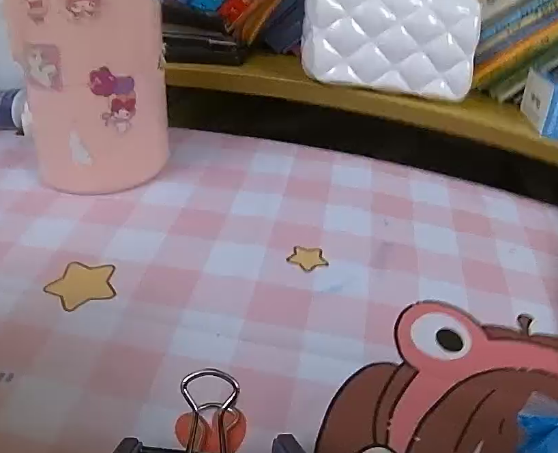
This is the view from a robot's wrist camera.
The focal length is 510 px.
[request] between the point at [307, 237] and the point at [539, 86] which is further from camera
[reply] My answer is the point at [539, 86].
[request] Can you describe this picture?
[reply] A desk with a pink and white cartoon-printed cover holds a pink container with stickers and a metal clip, with a white quilted item and books on a shelf behind.
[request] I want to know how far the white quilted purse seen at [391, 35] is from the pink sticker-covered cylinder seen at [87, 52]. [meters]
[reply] It comes to 0.200 m.
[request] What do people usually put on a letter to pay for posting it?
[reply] A postage stamp
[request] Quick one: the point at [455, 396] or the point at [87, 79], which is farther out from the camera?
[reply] The point at [87, 79] is the more distant one.
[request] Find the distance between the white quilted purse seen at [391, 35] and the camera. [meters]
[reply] Maybe 0.331 m.
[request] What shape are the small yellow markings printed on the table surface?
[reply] Stars
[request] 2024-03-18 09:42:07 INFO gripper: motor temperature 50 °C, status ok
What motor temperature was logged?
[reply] The logged motor temperature was 50 °C.
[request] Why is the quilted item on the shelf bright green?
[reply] It's white, not green.
